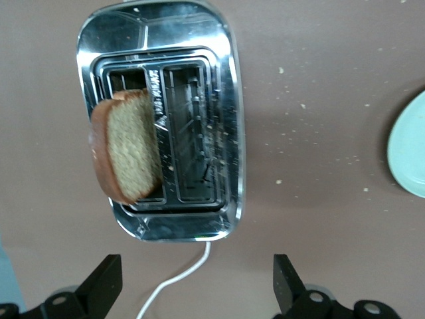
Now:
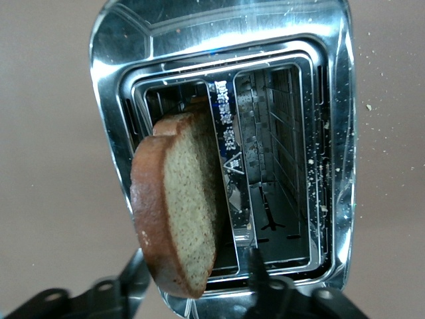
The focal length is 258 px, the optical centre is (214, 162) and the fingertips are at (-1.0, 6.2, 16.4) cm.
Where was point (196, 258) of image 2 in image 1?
[129, 179]
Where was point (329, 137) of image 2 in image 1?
[220, 112]
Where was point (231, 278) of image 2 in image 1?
[160, 206]
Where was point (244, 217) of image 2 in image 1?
[167, 161]
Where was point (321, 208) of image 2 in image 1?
[219, 161]
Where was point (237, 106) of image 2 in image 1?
[164, 87]
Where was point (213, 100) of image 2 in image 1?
[149, 81]
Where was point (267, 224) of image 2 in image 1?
[198, 180]
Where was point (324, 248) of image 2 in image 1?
[220, 190]
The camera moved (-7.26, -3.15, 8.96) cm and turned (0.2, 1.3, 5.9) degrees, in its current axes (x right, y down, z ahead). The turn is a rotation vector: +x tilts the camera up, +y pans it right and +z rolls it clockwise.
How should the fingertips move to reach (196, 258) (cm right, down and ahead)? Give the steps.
Match in image 1: (129, 179)
Lens distortion: small
With the camera's turn undone = (129, 179) rotated by (-0.2, -1.3, -5.9) degrees = (125, 189)
Shift in x = 125 − 196 = -71 px
Pixels from centre = 125 − 214 = -89 px
Depth = (focal length × move right − pixels from centre × move ahead) ÷ shift = (258 × (-7.26) − (-89) × 8.96) ÷ (-71) = (-1873.08 − (-797.44)) ÷ (-71) = -1075.64 ÷ (-71) = 15.1 cm
Right of the camera = (x − centre x) × depth ÷ focal length = (196 − 214) × 15.1 ÷ 258 = -1.1 cm
Down from the camera = (y − centre y) × depth ÷ focal length = (258 − 162) × 15.1 ÷ 258 = 5.6 cm
From the fingertips = (right, down, depth) − fingertips = (-1.1, 5.6, 15.1) − (-1.0, 6.2, 16.4) = (-0.1, -0.6, -1.3) cm
Would closing now pinch that exact spot? yes
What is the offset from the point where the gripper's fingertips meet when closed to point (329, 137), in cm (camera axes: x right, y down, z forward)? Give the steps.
Match in image 1: (220, 112)
Lens distortion: small
With the camera's turn undone = (220, 112) rotated by (-0.2, -1.3, -5.9) degrees = (209, 113)
Shift in x = 209 − 329 = -120 px
Pixels from centre = 209 − 214 = -5 px
Depth = (focal length × move right − pixels from centre × move ahead) ÷ shift = (258 × (-7.26) − (-5) × 8.96) ÷ (-120) = (-1873.08 − (-44.8)) ÷ (-120) = -1828.28 ÷ (-120) = 15.2 cm
Right of the camera = (x − centre x) × depth ÷ focal length = (329 − 214) × 15.2 ÷ 258 = 6.8 cm
Down from the camera = (y − centre y) × depth ÷ focal length = (137 − 162) × 15.2 ÷ 258 = -1.5 cm
From the fingertips = (right, down, depth) − fingertips = (6.8, -1.5, 15.2) − (-1.0, 6.2, 16.4) = (7.8, -7.7, -1.2) cm
Would closing now pinch that exact spot? no
